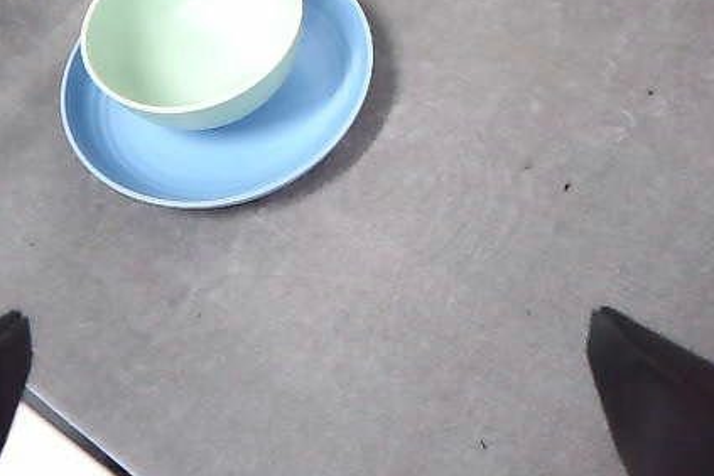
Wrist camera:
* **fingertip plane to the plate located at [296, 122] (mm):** 333
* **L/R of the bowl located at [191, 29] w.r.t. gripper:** left
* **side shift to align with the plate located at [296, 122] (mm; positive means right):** -8
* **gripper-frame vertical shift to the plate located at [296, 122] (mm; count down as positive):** 79
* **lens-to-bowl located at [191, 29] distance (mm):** 497
